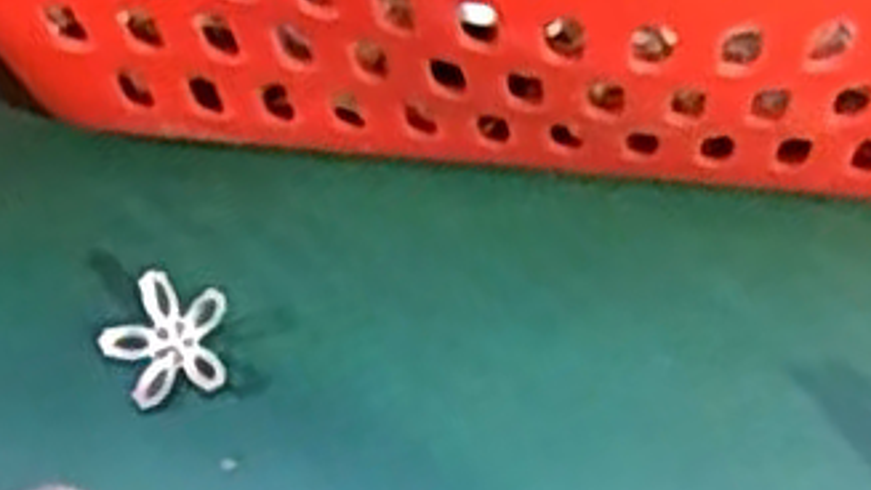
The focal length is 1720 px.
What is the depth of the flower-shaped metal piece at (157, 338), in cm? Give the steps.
Edge pixels: (154, 268), (154, 410)
Physical size ≈ 2.8 cm
Size in the image = 410 - 268 = 142 px
Depth = focal length × physical size / size in the image = 1720 × 2.8 / 142 = 33.9 cm
